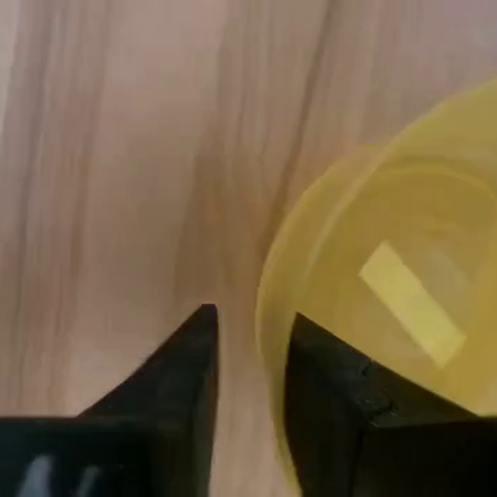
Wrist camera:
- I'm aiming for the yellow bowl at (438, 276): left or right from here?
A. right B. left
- A. right
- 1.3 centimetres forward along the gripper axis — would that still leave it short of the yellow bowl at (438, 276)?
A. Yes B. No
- A. Yes
